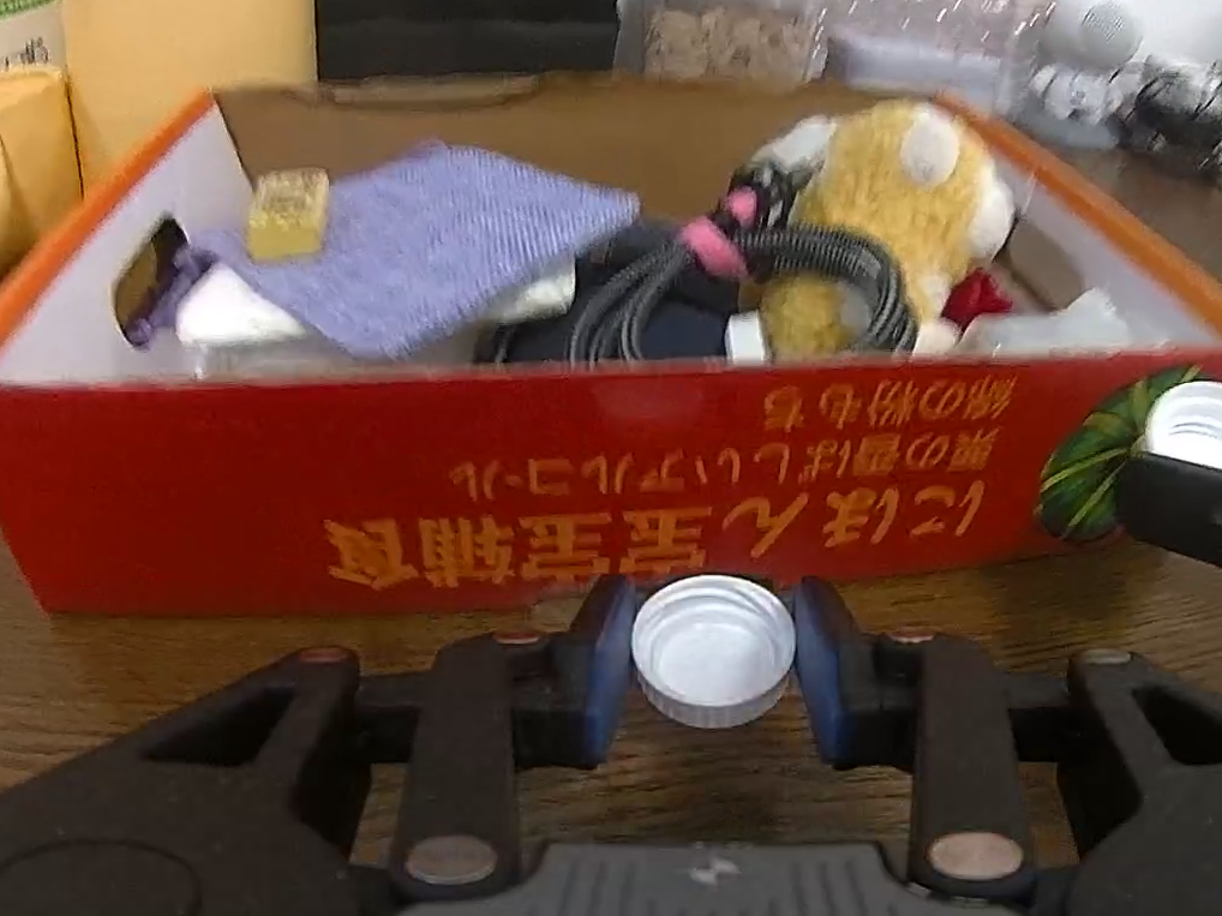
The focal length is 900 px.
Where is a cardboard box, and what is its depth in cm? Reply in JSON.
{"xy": [138, 488], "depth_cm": 15.9}
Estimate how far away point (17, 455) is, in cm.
14.7
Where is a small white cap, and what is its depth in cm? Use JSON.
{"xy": [712, 645], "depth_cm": 12.7}
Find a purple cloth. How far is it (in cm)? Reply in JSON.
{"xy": [432, 233], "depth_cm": 23.7}
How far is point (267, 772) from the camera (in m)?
0.067
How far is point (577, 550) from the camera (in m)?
0.193
